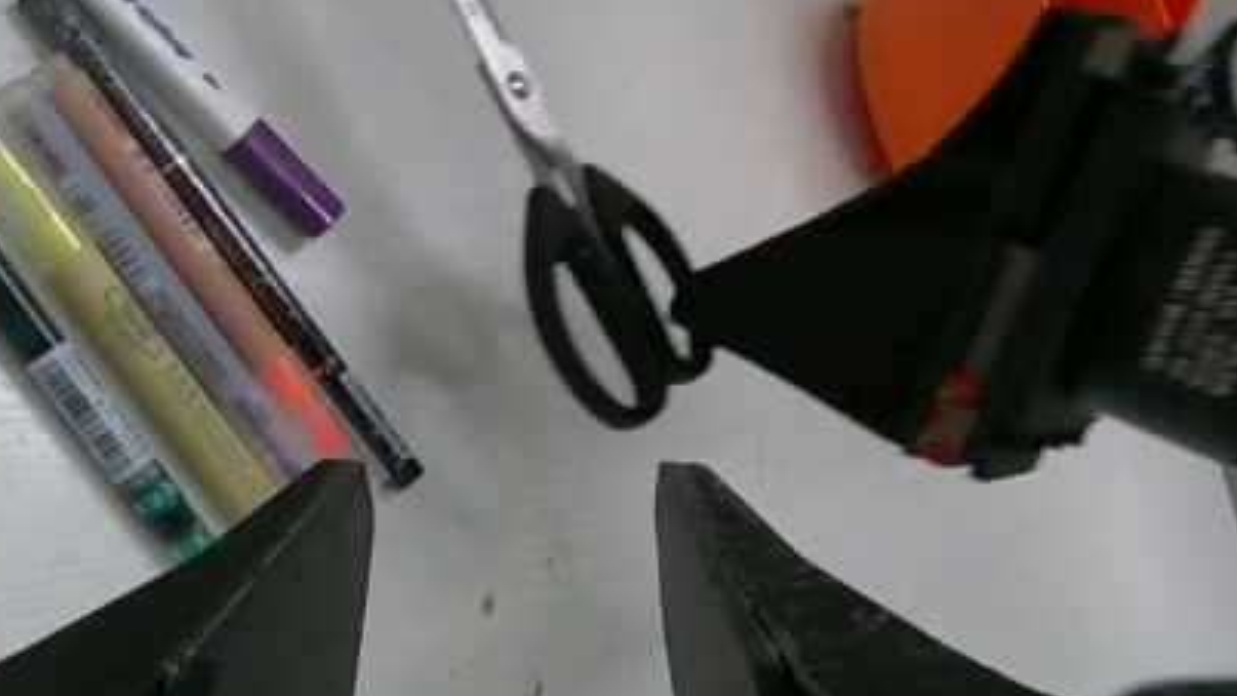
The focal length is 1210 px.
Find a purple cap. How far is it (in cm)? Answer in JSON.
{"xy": [263, 158], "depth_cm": 28.5}
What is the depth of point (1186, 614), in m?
0.611
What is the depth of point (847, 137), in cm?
50.1
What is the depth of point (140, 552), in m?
0.247
